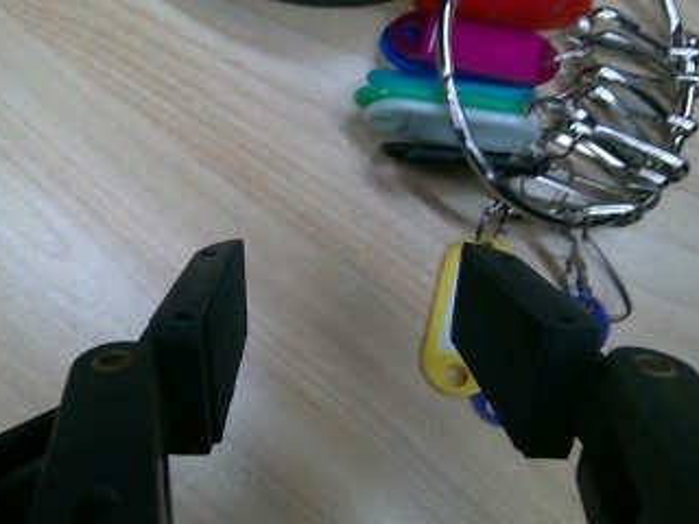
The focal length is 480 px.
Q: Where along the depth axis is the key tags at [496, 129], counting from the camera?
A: around 13 cm
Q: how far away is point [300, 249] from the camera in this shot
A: around 14 cm
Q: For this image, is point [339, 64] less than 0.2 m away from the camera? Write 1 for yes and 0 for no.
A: 1
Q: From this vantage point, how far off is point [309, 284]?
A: around 14 cm
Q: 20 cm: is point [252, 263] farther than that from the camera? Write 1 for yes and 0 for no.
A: 0
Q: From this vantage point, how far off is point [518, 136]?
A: around 13 cm
